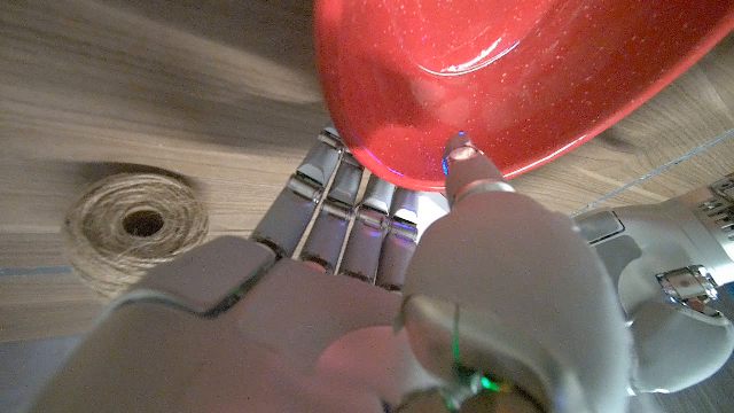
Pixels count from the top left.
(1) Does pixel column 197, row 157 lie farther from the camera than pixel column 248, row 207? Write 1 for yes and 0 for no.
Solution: 0
